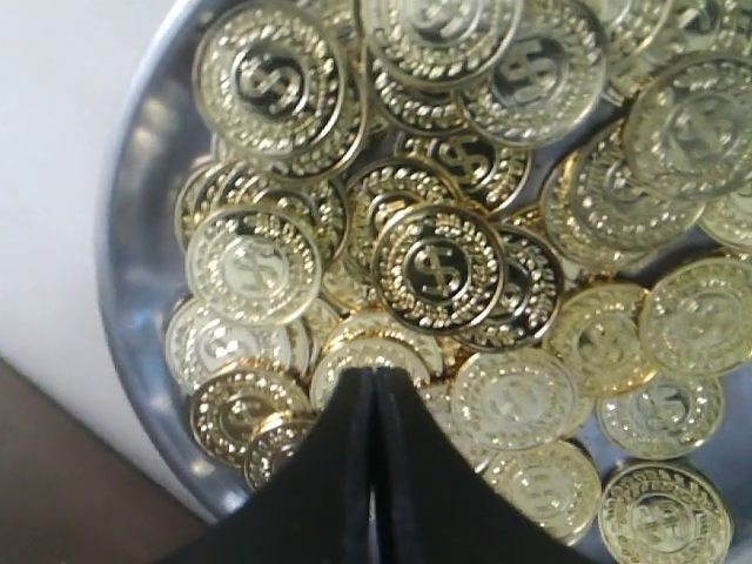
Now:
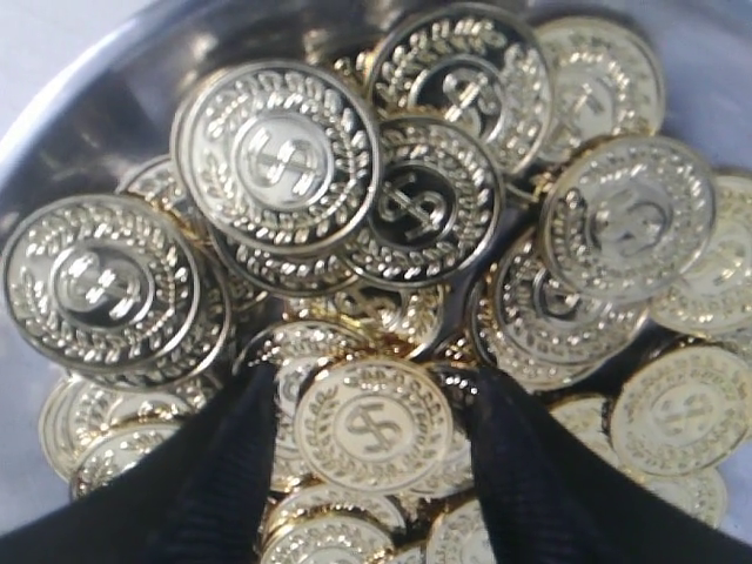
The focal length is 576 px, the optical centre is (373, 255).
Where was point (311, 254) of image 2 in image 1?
[439, 91]
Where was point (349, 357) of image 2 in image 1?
[436, 202]
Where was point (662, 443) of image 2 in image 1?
[682, 341]
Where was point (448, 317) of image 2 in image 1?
[528, 189]
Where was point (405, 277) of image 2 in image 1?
[506, 135]
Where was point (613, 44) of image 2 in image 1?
out of view
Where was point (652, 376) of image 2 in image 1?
[688, 277]
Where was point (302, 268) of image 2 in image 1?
[422, 108]
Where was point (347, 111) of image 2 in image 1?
out of view
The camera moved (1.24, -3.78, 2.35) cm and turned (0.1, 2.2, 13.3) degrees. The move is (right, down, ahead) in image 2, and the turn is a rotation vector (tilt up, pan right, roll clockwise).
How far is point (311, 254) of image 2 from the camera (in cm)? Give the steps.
In image 1: (439, 91)
Lens distortion: small
Without the rotation = (439, 91) rotated by (-0.1, -2.2, -13.3) degrees = (378, 84)
Parallax in y = 84 - 254 = -170 px
Pixels from centre = 84 - 255 = -171 px
Depth = (focal length * move down - pixels from centre * move ahead) / parallax = (576 * (-3.78) - (-171) * 2.35) / (-170) = (-2177.28 - (-401.85)) / (-170) = -1775.43 / (-170) = 10.4 cm
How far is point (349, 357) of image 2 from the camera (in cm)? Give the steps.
In image 1: (436, 202)
Lens distortion: small
Without the rotation = (436, 202) rotated by (-0.1, -2.2, -13.3) degrees = (400, 193)
Parallax in y = 193 - 357 = -164 px
Pixels from centre = 193 - 255 = -62 px
Depth = (focal length * move down - pixels from centre * move ahead) / parallax = (576 * (-3.78) - (-62) * 2.35) / (-164) = (-2177.28 - (-145.7)) / (-164) = -2031.58 / (-164) = 12.4 cm
